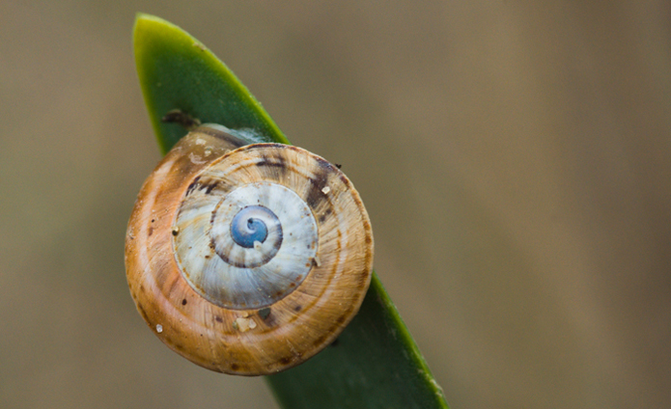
Q1. Please tell me the depth of the point at 137,238 as seen from the camera. A rough figure will do.
A1. 34 millimeters, roughly.

Q2. distance from camera to the dark green blade located at 191,84? A rough figure will do.
A2. 36 millimeters from the camera.

Q3. Estimate depth: the snail shell. A rough figure will do.
A3. I'd say 32 millimeters.

Q4. Checking: how far is the point at 248,243 from my camera right now? A rough figure will do.
A4. Roughly 32 millimeters from the viewpoint.

Q5. camera to the point at 325,247 distance pls
A rough figure will do.
A5. Estimated at 32 millimeters.

